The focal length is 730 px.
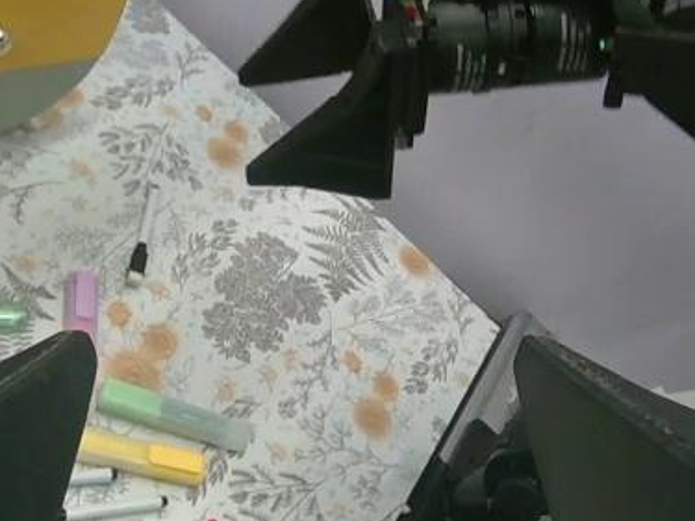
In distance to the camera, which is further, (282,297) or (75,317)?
(282,297)

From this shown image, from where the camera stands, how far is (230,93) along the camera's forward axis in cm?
80.1

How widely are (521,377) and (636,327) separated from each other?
708 millimetres

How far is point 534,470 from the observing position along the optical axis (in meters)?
0.539

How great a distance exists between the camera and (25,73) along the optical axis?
532 millimetres

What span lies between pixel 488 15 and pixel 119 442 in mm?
362

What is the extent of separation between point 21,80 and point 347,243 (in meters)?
0.358

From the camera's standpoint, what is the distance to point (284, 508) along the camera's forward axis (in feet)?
1.817

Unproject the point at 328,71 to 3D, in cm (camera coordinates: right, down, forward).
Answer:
(-1.2, -12.0, 46.2)

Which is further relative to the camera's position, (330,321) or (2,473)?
(330,321)

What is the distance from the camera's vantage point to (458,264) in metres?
0.860

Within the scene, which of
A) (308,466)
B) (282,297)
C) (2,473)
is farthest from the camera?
(282,297)

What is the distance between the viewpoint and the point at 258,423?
58.3cm

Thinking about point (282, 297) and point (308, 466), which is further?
point (282, 297)

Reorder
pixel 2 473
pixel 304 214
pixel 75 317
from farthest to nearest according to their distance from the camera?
1. pixel 304 214
2. pixel 75 317
3. pixel 2 473

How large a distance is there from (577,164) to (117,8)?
0.461m

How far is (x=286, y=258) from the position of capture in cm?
70.4

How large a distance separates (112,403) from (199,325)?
0.115 m

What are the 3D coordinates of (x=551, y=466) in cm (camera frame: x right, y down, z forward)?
(3.6, 3.7, 13.2)

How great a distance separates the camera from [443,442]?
68.3 centimetres

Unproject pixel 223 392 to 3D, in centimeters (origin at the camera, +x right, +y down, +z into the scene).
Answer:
(-10.0, 10.6, 58.2)

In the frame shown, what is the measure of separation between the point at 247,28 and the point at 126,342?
0.437 metres

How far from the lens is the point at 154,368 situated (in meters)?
0.560
